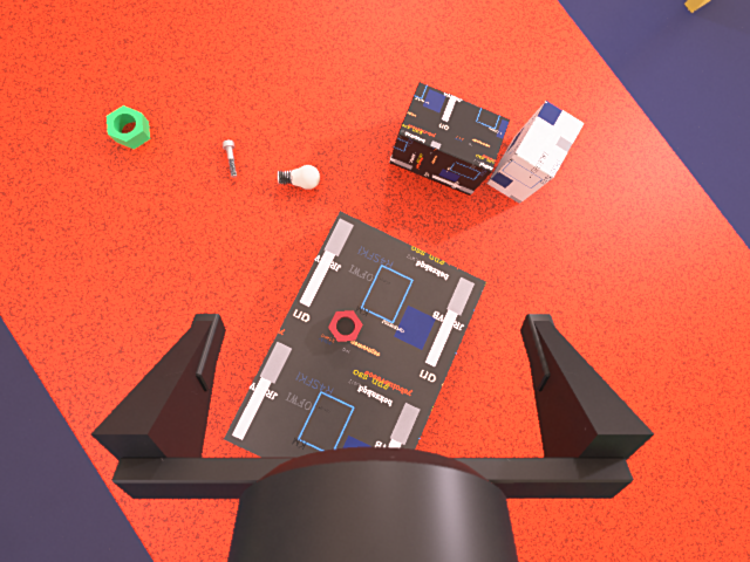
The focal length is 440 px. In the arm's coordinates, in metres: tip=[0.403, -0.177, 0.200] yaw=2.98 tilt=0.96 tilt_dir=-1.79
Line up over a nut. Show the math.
Nut: pixel (353, 319)
Spot straight below the gripper: (347, 336)
Gap right in the image ~ 0.004 m
Gap up in the image ~ 0.016 m
Image right, in the arm's axes = (cos(yaw), sin(yaw)) = (cos(2.98), sin(2.98)) = (-0.987, 0.161)
Image up, in the arm's axes = (-sin(yaw), cos(yaw)) = (-0.161, -0.987)
Move = gap right * image right + gap up * image up = 0.004 * (-0.987, 0.161) + 0.016 * (-0.161, -0.987) = (-0.007, -0.015) m
New position = tip + move = (0.403, -0.177) + (-0.007, -0.015) = (0.396, -0.192) m
Distance to move = sqrt((-0.007)**2 + (-0.015)**2) = 0.017 m
Already lined up (within 0.02 m)? 0.017 < 0.02, so yes
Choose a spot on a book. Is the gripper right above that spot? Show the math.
Book: pixel (367, 370)
Spot straight below the gripper: (347, 336)
Gap right in the image ~ 0.018 m
Gap up in the image ~ -0.029 m
Image right, in the arm's axes = (cos(yaw), sin(yaw)) = (cos(2.98), sin(2.98)) = (-0.987, 0.161)
Image up, in the arm's axes = (-sin(yaw), cos(yaw)) = (-0.161, -0.987)
Move = gap right * image right + gap up * image up = 0.018 * (-0.987, 0.161) + (-0.029) * (-0.161, -0.987) = (-0.013, 0.032) m
New position = tip + move = (0.403, -0.177) + (-0.013, 0.032) = (0.390, -0.145) m
Distance to move = sqrt((-0.013)**2 + 0.032**2) = 0.035 m
Lined up (within 0.02 m)? 0.035 >= 0.02, so no
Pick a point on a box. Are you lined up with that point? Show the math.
Box: pixel (448, 139)
Spot straight below the gripper: (347, 336)
Gap right in the image ~ 0.088 m
Gap up in the image ~ 0.176 m
Image right, in the arm's axes = (cos(yaw), sin(yaw)) = (cos(2.98), sin(2.98)) = (-0.987, 0.161)
Image up, in the arm's axes = (-sin(yaw), cos(yaw)) = (-0.161, -0.987)
Move = gap right * image right + gap up * image up = 0.088 * (-0.987, 0.161) + 0.176 * (-0.161, -0.987) = (-0.115, -0.160) m
New position = tip + move = (0.403, -0.177) + (-0.115, -0.160) = (0.288, -0.337) m
Distance to move = sqrt((-0.115)**2 + (-0.160)**2) = 0.197 m
Lined up (within 0.02 m)? 0.197 >= 0.02, so no
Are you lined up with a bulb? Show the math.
Bulb: pixel (300, 177)
Spot straight below the gripper: (347, 336)
Gap right in the image ~ -0.046 m
Gap up in the image ~ 0.154 m
Image right, in the arm's axes = (cos(yaw), sin(yaw)) = (cos(2.98), sin(2.98)) = (-0.987, 0.161)
Image up, in the arm's axes = (-sin(yaw), cos(yaw)) = (-0.161, -0.987)
Move = gap right * image right + gap up * image up = -0.046 * (-0.987, 0.161) + 0.154 * (-0.161, -0.987) = (0.021, -0.159) m
New position = tip + move = (0.403, -0.177) + (0.021, -0.159) = (0.424, -0.336) m
Distance to move = sqrt(0.021**2 + (-0.159)**2) = 0.160 m
Lined up (within 0.02 m)? 0.160 >= 0.02, so no
